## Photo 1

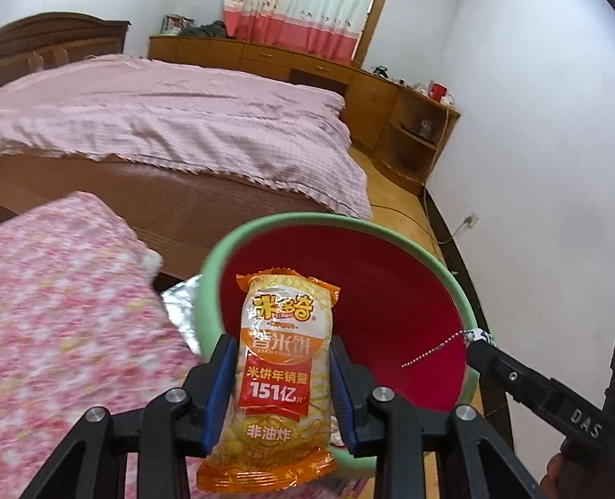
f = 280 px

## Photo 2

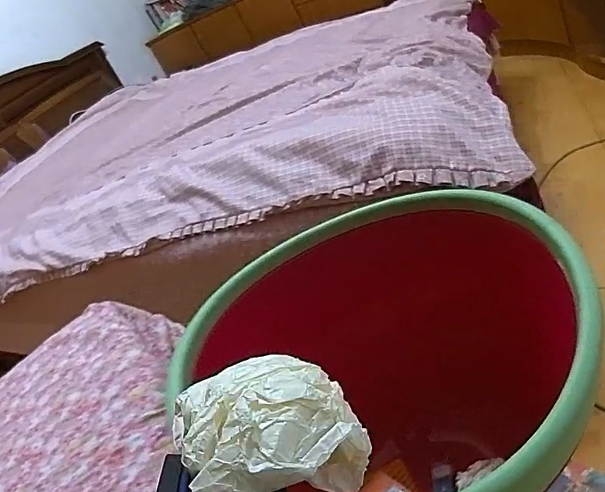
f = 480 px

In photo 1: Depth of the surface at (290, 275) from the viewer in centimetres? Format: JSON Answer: {"answer_cm": 12.7}
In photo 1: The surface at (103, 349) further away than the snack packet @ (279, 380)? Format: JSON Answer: {"answer": true}
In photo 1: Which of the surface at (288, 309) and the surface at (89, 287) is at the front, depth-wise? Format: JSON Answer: {"answer": "surface at (288, 309)"}
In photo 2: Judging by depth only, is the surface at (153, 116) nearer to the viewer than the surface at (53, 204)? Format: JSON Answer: {"answer": false}
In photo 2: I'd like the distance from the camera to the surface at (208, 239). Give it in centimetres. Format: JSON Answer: {"answer_cm": 77.3}
